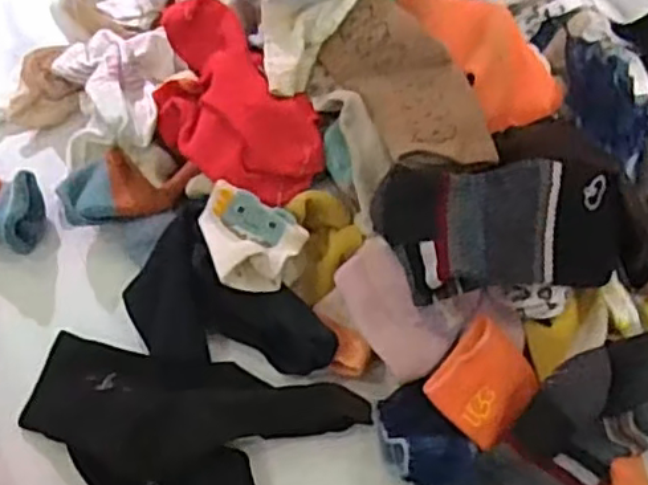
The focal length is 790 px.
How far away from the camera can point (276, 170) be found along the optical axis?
561 mm

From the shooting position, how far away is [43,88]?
0.66 metres

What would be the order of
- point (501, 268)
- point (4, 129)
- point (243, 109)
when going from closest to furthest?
point (501, 268), point (243, 109), point (4, 129)

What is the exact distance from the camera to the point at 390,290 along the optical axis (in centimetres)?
53.5

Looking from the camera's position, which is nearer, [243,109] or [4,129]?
[243,109]

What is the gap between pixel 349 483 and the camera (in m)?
0.53

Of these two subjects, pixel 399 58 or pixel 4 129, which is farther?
pixel 4 129

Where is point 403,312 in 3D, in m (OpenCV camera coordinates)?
(0.052, 0.047, 0.530)

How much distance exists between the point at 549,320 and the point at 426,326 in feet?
0.28

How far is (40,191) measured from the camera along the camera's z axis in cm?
61.9

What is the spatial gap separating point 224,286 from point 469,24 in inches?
10.19

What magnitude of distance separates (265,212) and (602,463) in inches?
10.79

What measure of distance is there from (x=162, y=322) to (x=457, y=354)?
0.21 meters

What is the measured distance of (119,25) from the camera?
26.95 inches

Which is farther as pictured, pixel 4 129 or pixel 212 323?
pixel 4 129

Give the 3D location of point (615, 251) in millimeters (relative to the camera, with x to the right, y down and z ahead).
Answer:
(197, 7, 558)

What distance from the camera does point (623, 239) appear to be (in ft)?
1.81

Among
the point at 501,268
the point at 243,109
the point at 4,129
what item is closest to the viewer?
the point at 501,268

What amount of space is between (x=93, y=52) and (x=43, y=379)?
0.27 meters

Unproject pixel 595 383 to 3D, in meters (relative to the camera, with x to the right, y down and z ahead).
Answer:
(0.172, 0.090, 0.513)

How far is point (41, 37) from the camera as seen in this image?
27.95 inches

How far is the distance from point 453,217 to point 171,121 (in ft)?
0.75

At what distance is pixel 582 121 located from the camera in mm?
585
